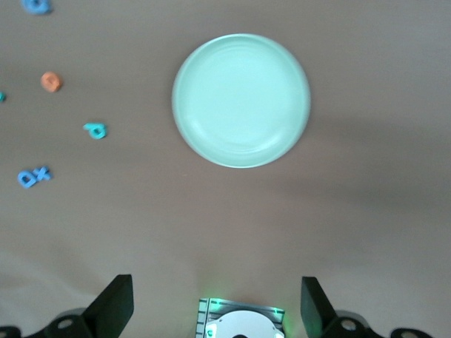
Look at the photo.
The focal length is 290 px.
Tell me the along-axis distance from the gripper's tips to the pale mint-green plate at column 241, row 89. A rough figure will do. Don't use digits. Twenty-nine centimetres
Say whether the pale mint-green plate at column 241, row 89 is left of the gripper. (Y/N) N
